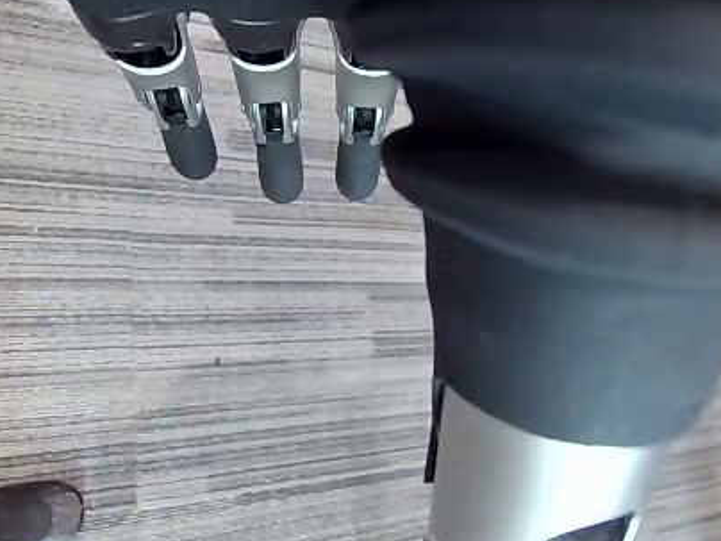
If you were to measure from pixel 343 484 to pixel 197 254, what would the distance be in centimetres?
31.0

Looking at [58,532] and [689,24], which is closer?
[689,24]

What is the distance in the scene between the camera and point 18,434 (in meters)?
0.518

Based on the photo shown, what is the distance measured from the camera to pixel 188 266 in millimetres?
585

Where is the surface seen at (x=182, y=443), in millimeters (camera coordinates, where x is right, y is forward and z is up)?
(-183, 568, -179)

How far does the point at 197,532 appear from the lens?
1.853 ft

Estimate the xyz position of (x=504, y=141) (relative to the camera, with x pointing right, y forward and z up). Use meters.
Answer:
(0.016, 0.058, 0.014)

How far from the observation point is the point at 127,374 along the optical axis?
555 millimetres

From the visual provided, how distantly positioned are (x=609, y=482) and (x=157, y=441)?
1.848ft

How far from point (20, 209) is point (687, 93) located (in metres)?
0.604

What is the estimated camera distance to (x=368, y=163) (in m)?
0.171

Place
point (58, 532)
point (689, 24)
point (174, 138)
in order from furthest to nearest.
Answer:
point (58, 532), point (174, 138), point (689, 24)

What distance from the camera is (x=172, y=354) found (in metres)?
0.572

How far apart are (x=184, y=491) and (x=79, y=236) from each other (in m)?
0.280

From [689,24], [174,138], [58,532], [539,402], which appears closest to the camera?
[689,24]

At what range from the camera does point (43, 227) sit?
21.19 inches

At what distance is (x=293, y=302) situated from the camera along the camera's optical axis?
62.6cm

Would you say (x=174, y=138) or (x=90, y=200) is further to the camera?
(x=90, y=200)

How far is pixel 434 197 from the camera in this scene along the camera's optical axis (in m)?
0.062

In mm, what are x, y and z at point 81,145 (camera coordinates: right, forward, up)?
(-283, 558, 127)

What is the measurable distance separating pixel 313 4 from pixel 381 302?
59.9cm

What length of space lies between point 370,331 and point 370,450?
0.463ft

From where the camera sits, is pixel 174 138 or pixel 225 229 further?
pixel 225 229
